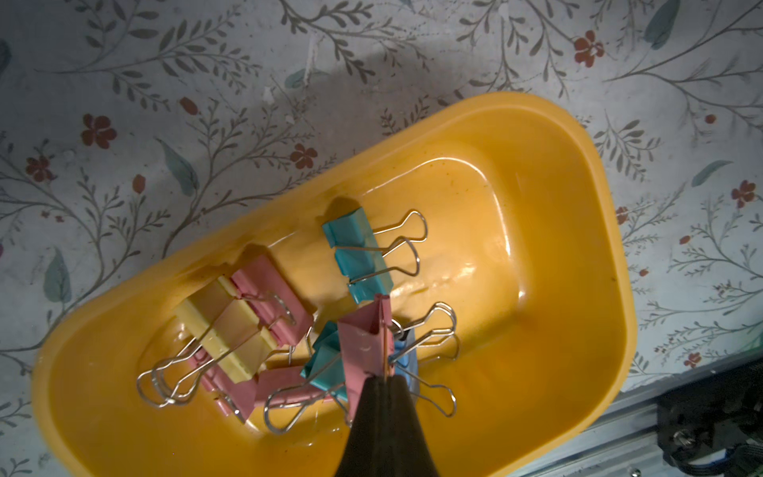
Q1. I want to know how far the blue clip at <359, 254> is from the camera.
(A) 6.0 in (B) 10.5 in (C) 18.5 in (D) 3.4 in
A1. (A)

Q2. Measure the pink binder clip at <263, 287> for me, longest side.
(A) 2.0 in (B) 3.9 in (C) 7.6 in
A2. (A)

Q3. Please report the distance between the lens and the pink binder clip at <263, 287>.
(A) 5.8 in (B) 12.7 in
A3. (A)

